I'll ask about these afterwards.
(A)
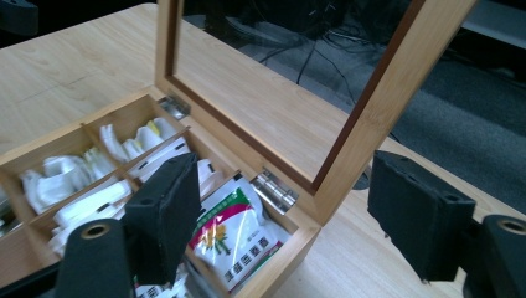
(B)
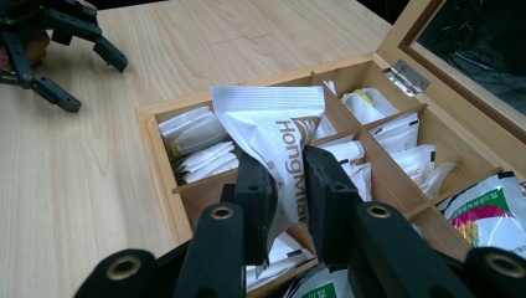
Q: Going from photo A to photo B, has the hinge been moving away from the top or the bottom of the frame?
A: the bottom
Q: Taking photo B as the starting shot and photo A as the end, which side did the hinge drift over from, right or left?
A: right
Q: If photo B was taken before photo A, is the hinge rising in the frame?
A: no
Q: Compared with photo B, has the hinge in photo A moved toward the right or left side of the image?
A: left
